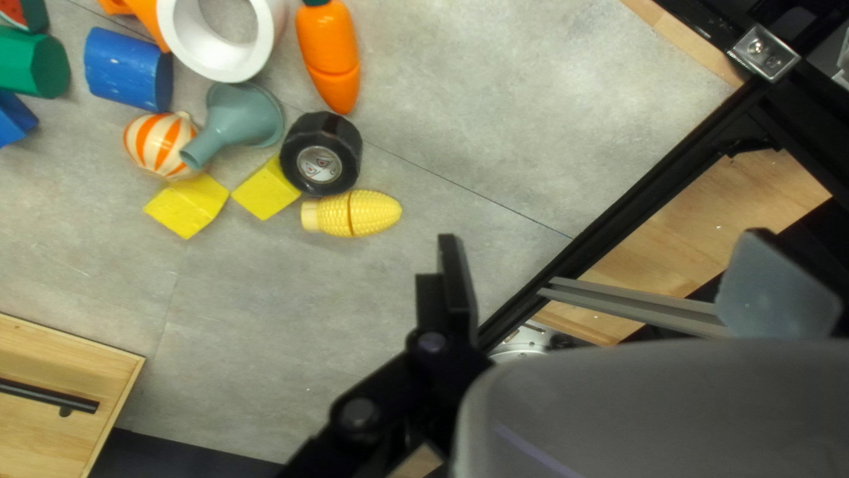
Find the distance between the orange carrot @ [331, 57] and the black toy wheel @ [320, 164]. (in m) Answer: About 0.080 metres.
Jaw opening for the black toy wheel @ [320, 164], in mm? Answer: About 54 millimetres.
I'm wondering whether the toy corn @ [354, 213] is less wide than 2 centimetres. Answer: No.
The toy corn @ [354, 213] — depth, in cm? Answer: About 36.7 centimetres.
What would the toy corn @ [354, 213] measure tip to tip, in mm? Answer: About 80 millimetres.
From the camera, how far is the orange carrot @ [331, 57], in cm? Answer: About 28.4 centimetres.
